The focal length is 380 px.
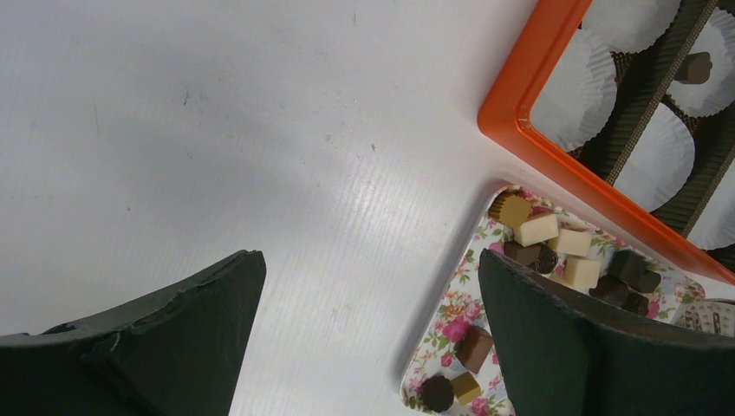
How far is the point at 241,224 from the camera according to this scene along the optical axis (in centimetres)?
27.4

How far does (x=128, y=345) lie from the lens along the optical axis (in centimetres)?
6.9

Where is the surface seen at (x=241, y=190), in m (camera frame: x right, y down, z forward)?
(-0.094, -0.015, 0.269)

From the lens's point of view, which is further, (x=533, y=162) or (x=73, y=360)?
(x=533, y=162)

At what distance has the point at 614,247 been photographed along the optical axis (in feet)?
1.182

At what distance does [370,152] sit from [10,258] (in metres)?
0.248

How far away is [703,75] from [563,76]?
0.139 meters

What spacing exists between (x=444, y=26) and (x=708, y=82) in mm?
258

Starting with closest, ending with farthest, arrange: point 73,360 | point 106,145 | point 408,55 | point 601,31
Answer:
1. point 73,360
2. point 106,145
3. point 408,55
4. point 601,31

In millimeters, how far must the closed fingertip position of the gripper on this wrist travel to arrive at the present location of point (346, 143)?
151

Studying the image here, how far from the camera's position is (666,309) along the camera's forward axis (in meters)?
0.404

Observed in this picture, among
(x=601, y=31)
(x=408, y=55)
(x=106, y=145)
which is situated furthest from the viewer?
(x=601, y=31)

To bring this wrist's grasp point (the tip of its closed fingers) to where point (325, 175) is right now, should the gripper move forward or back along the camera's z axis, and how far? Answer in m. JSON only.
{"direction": "forward", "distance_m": 0.134}

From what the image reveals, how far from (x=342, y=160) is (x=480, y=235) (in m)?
0.136

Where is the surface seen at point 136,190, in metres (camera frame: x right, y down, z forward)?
(-0.159, -0.014, 0.251)

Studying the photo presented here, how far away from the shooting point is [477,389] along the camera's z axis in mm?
333

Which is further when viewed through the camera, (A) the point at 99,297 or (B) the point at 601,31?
(B) the point at 601,31

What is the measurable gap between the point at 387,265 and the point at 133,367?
24.6 cm

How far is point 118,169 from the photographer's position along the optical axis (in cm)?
24.6

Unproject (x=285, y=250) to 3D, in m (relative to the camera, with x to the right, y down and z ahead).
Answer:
(-0.066, 0.029, 0.286)

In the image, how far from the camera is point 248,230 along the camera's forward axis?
0.905 ft

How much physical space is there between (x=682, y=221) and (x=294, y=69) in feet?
1.161

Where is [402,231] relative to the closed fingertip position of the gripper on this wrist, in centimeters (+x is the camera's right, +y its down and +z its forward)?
(2.6, -0.2, 15.9)

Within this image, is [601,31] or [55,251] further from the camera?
[601,31]

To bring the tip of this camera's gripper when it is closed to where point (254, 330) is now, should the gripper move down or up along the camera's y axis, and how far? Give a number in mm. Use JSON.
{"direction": "down", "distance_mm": 74}

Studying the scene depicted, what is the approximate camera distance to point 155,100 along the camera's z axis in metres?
0.245

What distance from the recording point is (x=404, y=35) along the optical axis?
0.915ft
